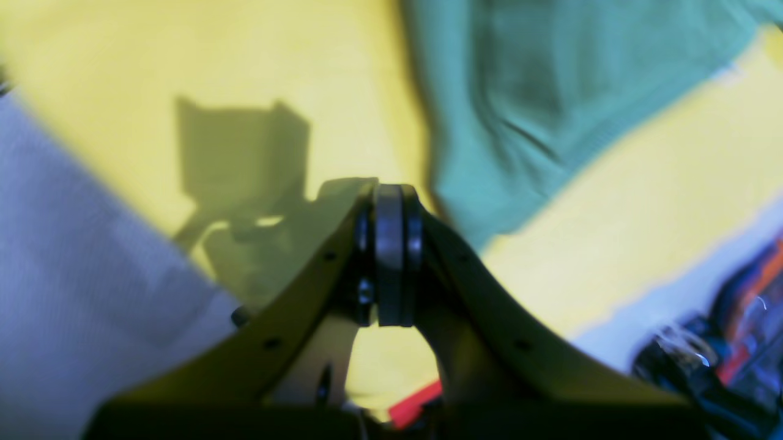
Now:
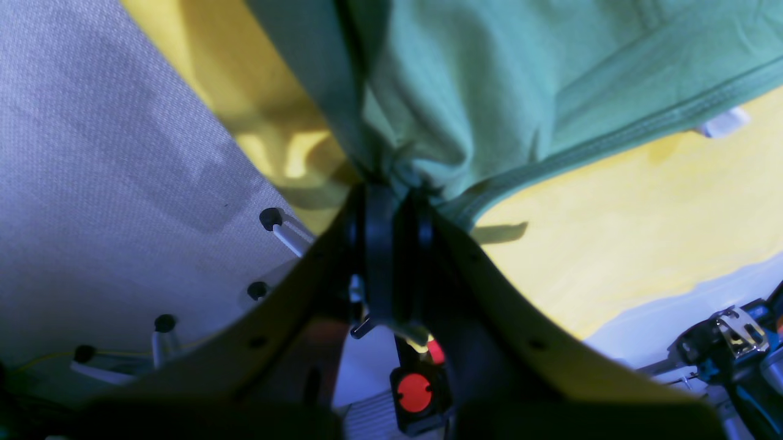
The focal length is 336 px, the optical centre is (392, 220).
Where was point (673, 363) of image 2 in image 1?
hidden
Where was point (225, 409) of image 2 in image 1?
on the gripper
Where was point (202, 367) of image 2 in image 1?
on the gripper
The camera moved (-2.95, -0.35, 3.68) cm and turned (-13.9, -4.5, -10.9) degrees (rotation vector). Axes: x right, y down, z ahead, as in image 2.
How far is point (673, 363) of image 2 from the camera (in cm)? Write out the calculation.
Match in image 1: hidden, so can't triangulate
Depth ~ 34.9 cm
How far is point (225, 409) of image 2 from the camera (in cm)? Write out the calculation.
Match in image 1: it moves with the camera, so can't triangulate
Depth ~ 3.8 cm
